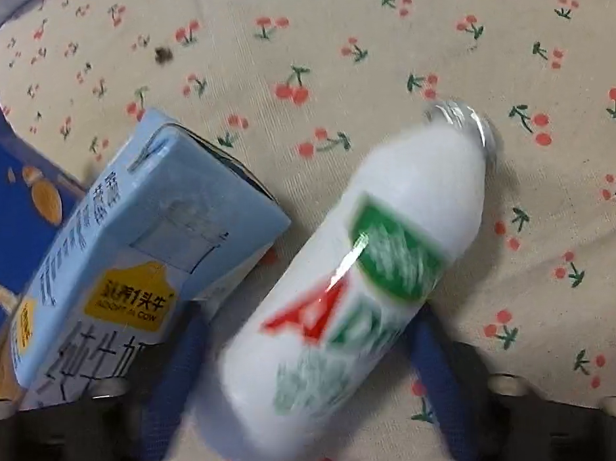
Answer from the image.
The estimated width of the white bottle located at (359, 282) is 3.3 centimetres.
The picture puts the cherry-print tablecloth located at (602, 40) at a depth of 12.3 centimetres.
